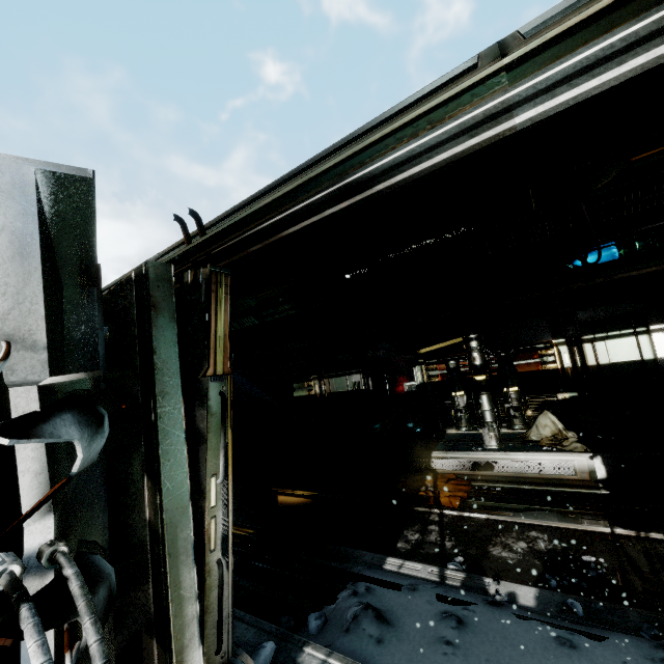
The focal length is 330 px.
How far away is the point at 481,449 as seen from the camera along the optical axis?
694cm

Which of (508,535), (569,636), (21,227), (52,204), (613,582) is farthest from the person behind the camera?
(508,535)

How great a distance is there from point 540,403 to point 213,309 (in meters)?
8.30

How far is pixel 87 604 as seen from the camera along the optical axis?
1.20 m

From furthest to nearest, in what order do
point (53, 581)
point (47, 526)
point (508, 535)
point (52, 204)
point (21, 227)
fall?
1. point (508, 535)
2. point (47, 526)
3. point (53, 581)
4. point (52, 204)
5. point (21, 227)

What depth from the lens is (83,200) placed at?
1.23m

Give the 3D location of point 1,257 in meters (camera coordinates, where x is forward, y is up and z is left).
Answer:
(1.08, 0.24, 1.08)

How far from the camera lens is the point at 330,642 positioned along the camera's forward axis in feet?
9.52

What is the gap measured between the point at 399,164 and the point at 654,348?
24.0 ft

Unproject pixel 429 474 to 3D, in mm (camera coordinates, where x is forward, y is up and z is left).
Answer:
(7023, -3018, -2052)

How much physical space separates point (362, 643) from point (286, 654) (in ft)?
2.57

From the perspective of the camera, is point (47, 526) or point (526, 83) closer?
point (47, 526)

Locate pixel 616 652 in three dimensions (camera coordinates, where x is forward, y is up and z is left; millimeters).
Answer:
(2500, -2410, -2145)

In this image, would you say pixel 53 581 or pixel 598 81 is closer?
pixel 53 581

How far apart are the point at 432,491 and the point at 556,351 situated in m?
4.51

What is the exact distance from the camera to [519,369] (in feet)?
26.6

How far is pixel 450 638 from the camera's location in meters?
2.77

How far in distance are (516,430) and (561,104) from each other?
295 inches

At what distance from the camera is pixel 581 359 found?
24.3ft

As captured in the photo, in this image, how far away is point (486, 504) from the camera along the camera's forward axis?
539 cm

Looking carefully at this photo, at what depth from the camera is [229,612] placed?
6.38 feet

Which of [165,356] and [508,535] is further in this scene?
[508,535]

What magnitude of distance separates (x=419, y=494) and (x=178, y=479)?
5.15 m
